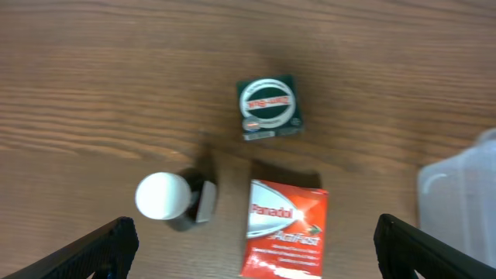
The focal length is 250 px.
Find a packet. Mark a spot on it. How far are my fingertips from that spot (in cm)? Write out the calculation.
Where the fingertips would meet: at (247, 229), depth ~ 9.5 cm
Packet: at (288, 208), depth ~ 22.7 cm
Forward = object depth - fingertip depth = 22.7 - 9.5 = 13.2 cm
Right of the fingertips ~ 3.6 cm
Down from the fingertips ~ 2.7 cm
Distance = sqrt(forward**2 + right**2 + down**2) = sqrt(13.2**2 + 3.6**2 + 2.7**2) = 13.9 cm
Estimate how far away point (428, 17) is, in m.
0.312
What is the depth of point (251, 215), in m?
0.227
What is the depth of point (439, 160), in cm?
26.4
